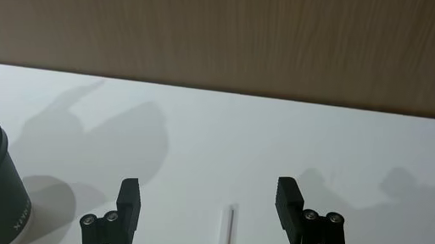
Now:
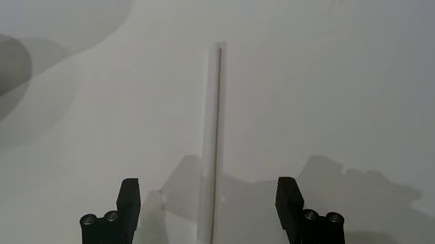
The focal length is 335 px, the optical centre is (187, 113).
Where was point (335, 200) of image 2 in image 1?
out of view
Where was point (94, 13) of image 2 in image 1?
[132, 166]
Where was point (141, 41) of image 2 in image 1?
[168, 195]
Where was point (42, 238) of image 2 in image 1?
out of view
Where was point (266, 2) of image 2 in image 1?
[277, 167]
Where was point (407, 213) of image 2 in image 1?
out of view
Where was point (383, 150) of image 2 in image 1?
out of view
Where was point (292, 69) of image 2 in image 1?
hidden
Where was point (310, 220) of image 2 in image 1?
on the gripper
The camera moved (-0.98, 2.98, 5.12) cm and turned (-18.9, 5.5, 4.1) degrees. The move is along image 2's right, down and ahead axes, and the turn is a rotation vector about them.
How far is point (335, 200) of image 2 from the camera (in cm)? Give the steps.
Same point in image 1: out of view, so can't triangulate
Depth by eye ≈ 19.1 cm
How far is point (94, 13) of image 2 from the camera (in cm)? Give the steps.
Same point in image 1: (132, 166)
Lens distortion: small
Without the rotation = (132, 166) rotated by (18.9, -5.5, -4.1) degrees = (98, 60)
Parallax in y = 60 - 13 = 47 px
Pixels from centre = 60 - 113 = -53 px
Depth = (focal length * move down - pixels from centre * move ahead) / parallax = (335 * 2.98 - (-53) * 5.12) / 47 = (998.3 - (-271.36)) / 47 = 1269.66 / 47 = 27.0 cm
